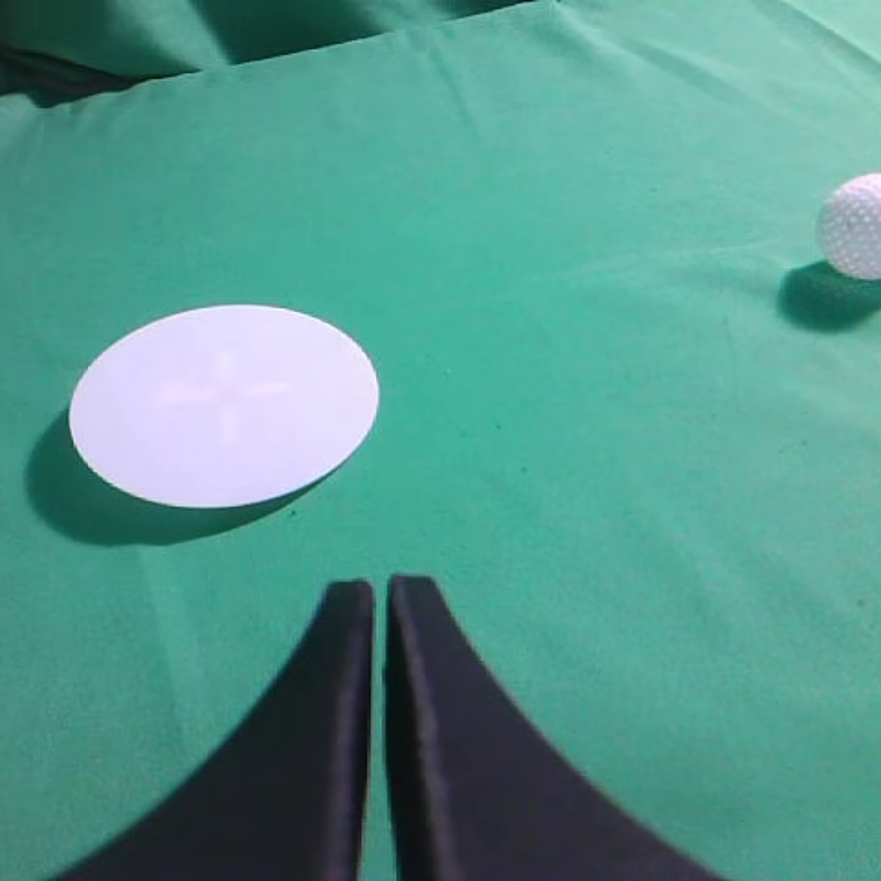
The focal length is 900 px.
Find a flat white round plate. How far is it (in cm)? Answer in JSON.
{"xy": [224, 406], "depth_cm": 34.7}
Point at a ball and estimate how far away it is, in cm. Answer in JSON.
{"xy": [876, 224], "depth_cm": 33.4}
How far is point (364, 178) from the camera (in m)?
0.495
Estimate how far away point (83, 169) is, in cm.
56.2
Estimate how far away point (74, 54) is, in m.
0.650
